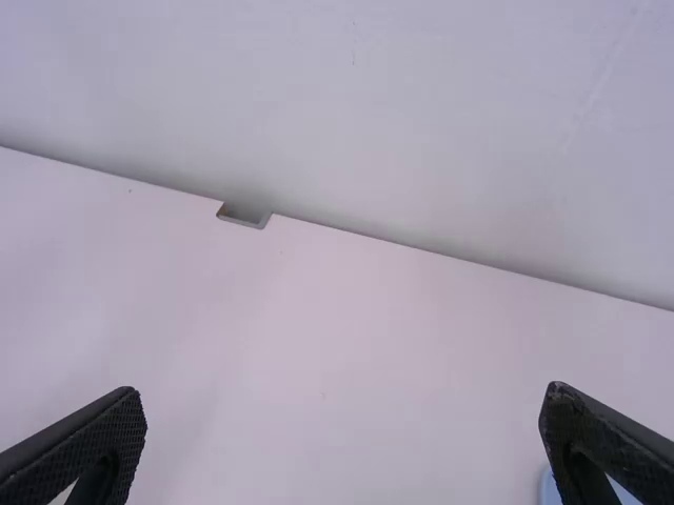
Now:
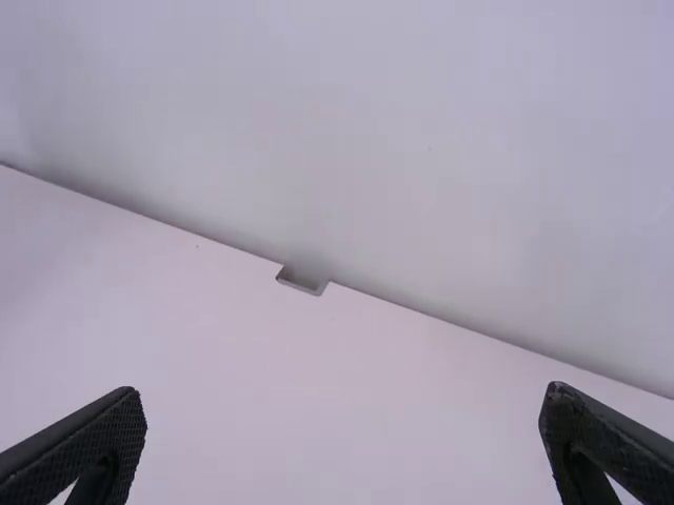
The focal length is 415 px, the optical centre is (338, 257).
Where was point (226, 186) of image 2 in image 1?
[152, 122]
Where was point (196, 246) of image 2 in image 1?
[130, 191]
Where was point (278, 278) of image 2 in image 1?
[219, 215]
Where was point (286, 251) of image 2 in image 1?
[227, 188]
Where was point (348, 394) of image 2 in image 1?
[295, 321]
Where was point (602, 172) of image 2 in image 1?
[532, 64]
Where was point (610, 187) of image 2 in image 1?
[540, 81]
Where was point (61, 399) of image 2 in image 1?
out of view
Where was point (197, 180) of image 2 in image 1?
[120, 118]
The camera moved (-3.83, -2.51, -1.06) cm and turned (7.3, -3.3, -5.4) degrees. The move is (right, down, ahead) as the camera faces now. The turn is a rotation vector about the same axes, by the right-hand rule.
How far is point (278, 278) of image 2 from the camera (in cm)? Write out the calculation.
Same point in image 1: (219, 215)
Lens distortion: small
With the camera's turn undone = (219, 215) rotated by (-7.3, 3.3, 5.4) degrees = (247, 259)
Disparity in x = 247 − 278 = -31 px
Pixels from centre = 247 − 338 = -91 px
Depth = (focal length × move right − pixels from centre × move ahead) / disparity = (415 × (-3.83) − (-91) × (-1.06)) / (-31) = (-1589.45 − 96.46) / (-31) = -1685.91 / (-31) = 54.4 cm
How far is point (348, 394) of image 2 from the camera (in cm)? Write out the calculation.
Same point in image 1: (295, 321)
Lens distortion: small
With the camera's turn undone = (295, 321) rotated by (-7.3, 3.3, 5.4) degrees = (310, 373)
Disparity in x = 310 − 348 = -38 px
Pixels from centre = 310 − 338 = -28 px
Depth = (focal length × move right − pixels from centre × move ahead) / disparity = (415 × (-3.83) − (-28) × (-1.06)) / (-38) = (-1589.45 − 29.68) / (-38) = -1619.13 / (-38) = 42.6 cm
